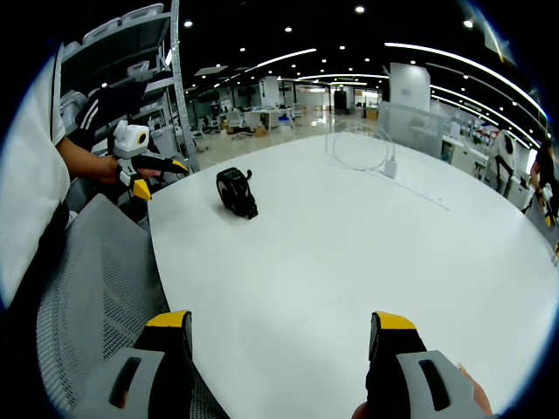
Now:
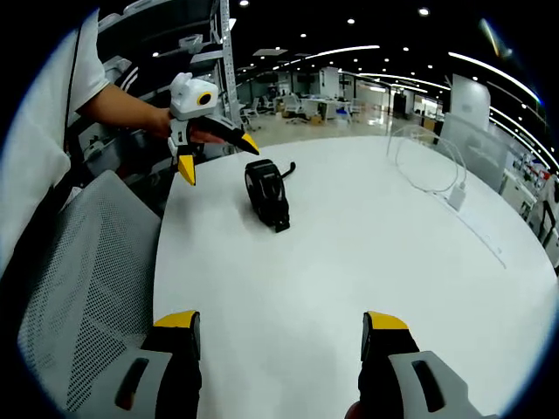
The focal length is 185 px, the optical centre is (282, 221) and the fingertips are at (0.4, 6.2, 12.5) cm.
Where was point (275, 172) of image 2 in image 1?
[241, 175]
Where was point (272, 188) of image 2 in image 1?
[241, 187]
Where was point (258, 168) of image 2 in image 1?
[227, 174]
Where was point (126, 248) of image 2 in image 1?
[126, 259]
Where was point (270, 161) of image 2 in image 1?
[235, 168]
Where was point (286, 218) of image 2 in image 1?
[254, 207]
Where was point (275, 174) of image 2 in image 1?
[241, 176]
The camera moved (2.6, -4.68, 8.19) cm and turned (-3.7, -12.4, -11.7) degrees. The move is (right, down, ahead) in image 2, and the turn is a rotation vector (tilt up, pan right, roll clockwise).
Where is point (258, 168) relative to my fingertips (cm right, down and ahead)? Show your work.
In image 1: (227, 174)
Lens distortion: too large to triangulate
Depth by eye: about 26.2 cm
Right of the camera: about -3.6 cm
Down from the camera: about -7.8 cm
Offset = (right, down, depth) - fingertips = (-3.6, -7.8, 26.2) - (0.4, 6.2, 12.5) = (-4.0, -14.0, 13.7) cm
Between the fingers? no
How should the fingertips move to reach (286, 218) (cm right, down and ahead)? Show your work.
In image 1: (254, 207)
Lens distortion: small
Without the rotation = (254, 207) rotated by (3.7, 12.4, 11.7) degrees = (299, 194)
Disparity in y = 194 - 218 = -24 px
Pixels from centre = 194 - 221 = -27 px
Depth = (focal length * move down - pixels from centre * move ahead) / disparity = (185 * (-4.68) - (-27) * 8.19) / (-24) = (-865.8 - (-221.13)) / (-24) = -644.67 / (-24) = 26.9 cm
Right of the camera = (x - centre x) * depth / focal length = (286 - 282) * 26.9 / 185 = 0.6 cm
Down from the camera = (y - centre y) * depth / focal length = (218 - 221) * 26.9 / 185 = -0.4 cm
Offset = (right, down, depth) - fingertips = (0.6, -0.4, 26.9) - (0.4, 6.2, 12.5) = (0.2, -6.6, 14.4) cm
Between the fingers? no
